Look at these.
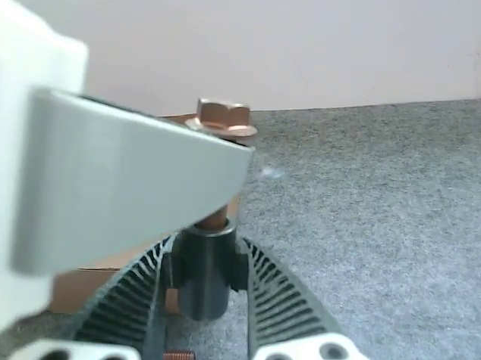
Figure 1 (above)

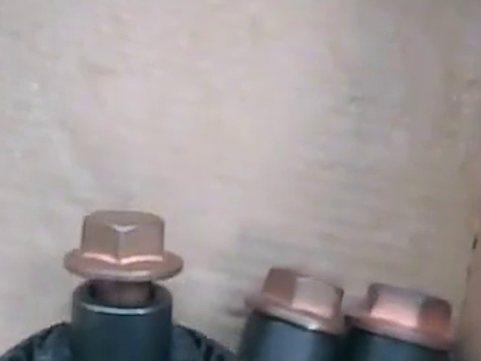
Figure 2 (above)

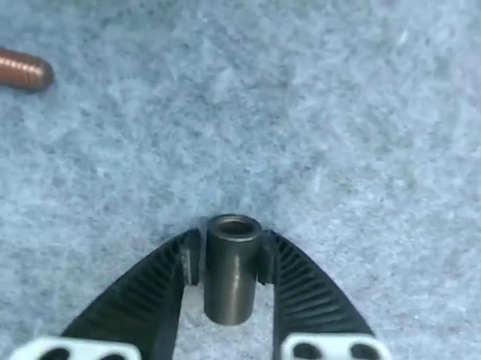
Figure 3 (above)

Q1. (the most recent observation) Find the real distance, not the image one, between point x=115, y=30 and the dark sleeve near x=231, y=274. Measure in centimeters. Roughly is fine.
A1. about 9 centimetres

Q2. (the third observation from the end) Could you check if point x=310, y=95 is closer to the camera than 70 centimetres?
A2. yes

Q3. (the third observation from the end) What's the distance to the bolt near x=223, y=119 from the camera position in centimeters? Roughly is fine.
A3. about 10 centimetres

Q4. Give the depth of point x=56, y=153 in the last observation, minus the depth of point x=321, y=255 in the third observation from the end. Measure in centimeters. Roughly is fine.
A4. -15 centimetres

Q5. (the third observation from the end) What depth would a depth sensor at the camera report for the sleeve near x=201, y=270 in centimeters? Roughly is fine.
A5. about 11 centimetres

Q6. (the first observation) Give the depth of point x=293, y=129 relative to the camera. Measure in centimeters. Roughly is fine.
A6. about 41 centimetres

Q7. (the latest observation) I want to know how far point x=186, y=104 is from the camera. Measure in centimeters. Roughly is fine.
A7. about 12 centimetres

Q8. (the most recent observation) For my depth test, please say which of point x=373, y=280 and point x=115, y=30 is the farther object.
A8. point x=373, y=280

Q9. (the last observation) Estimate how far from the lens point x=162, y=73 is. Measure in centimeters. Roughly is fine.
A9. about 11 centimetres

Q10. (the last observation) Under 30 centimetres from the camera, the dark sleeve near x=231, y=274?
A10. yes

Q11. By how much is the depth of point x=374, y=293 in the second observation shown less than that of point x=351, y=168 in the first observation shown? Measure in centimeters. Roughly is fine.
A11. 21 centimetres

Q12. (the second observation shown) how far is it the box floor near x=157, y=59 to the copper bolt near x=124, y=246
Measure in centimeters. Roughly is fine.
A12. about 6 centimetres

